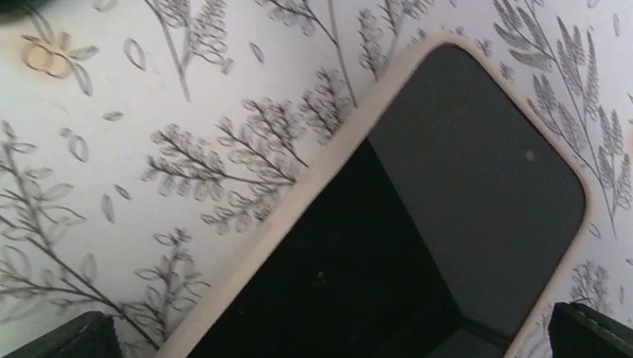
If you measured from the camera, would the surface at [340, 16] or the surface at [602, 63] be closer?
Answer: the surface at [340, 16]
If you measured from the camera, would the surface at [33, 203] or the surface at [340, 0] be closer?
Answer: the surface at [33, 203]
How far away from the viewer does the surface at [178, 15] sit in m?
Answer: 0.104 m
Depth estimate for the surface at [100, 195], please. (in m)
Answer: 0.099 m
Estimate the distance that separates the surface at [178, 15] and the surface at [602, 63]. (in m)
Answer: 0.136 m
